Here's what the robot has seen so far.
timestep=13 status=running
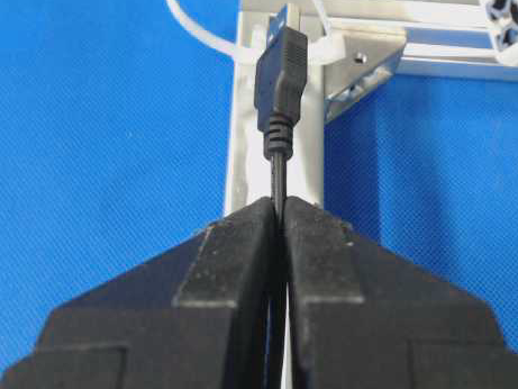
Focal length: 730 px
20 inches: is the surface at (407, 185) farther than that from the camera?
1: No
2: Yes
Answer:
1
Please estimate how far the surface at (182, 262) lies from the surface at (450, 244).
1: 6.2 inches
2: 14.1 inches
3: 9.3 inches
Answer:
1
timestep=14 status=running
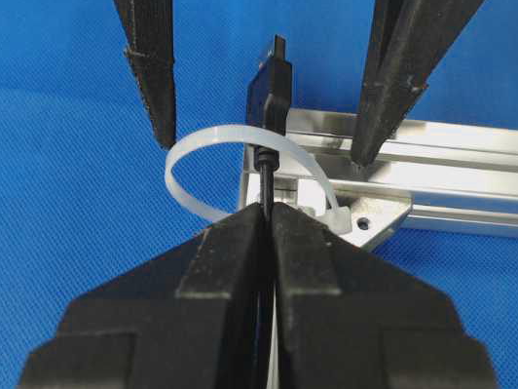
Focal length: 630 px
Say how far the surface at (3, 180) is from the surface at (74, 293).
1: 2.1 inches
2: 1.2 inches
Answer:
1
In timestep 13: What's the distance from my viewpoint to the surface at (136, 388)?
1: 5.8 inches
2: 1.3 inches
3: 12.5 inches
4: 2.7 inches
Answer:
4
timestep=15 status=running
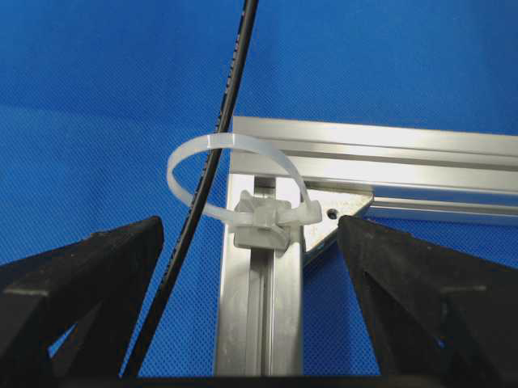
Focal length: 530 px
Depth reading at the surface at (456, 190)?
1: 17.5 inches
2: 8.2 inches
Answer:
2
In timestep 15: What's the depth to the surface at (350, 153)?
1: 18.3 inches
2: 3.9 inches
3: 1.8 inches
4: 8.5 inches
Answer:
4
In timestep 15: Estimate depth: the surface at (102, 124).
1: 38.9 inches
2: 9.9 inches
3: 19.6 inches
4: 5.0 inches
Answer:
2
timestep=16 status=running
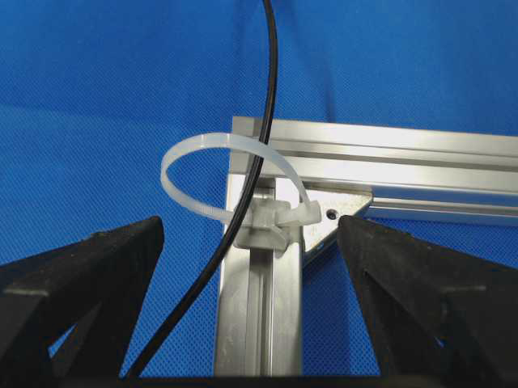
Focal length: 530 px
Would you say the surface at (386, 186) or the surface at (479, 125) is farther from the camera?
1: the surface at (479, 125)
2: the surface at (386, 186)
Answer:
1
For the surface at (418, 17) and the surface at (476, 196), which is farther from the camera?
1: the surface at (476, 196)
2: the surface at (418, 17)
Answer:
2
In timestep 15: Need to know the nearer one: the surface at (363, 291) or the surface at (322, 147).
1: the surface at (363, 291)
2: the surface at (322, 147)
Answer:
1
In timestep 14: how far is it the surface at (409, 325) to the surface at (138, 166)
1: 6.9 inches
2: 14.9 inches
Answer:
1
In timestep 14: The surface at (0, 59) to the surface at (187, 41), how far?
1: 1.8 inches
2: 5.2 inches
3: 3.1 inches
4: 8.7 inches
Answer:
3
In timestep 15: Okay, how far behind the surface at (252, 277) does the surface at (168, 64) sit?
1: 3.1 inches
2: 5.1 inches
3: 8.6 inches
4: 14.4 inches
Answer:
1
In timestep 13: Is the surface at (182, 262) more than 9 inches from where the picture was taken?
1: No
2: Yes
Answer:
1
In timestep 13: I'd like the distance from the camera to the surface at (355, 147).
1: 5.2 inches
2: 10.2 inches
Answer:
2
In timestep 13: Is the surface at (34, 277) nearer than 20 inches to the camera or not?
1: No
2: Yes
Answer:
2
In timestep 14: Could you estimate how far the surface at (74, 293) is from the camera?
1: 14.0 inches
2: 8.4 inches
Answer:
2
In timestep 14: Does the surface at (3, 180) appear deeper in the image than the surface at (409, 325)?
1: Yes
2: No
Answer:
1
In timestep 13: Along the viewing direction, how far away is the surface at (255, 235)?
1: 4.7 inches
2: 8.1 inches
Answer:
1
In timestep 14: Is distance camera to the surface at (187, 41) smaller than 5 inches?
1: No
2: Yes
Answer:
1
